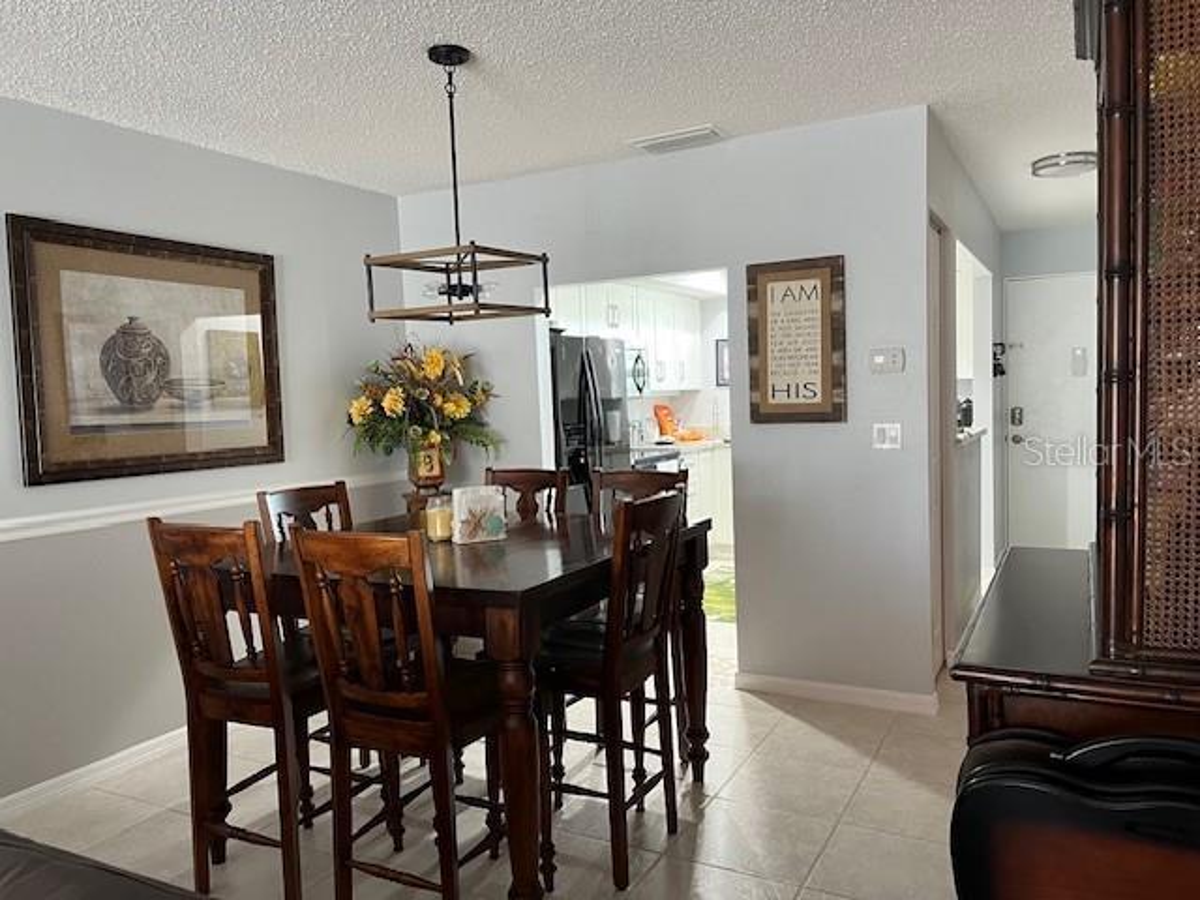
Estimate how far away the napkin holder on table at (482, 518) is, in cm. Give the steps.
Edge pixels: (479, 485), (479, 543)
Actual span ≈ 19.1 cm
Span in pixels = 543 - 485 = 58 px
Focal length ≈ 900 px
Distance = focal length × actual span / span in pixels = 900 × 19.1 / 58 = 296.4 cm
